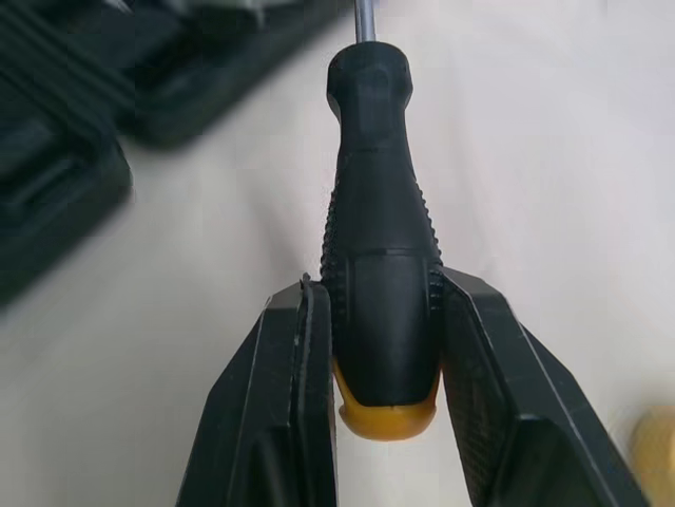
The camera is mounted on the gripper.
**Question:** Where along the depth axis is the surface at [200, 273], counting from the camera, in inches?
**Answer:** 6.3 in

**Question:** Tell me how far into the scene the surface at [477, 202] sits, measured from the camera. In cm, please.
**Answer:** 19.2 cm

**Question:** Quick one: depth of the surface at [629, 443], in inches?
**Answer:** 6.1 in

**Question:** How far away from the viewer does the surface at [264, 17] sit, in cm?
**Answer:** 19.0 cm

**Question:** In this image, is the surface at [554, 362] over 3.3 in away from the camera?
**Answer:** no

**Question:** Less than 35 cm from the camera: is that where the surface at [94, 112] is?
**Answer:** yes

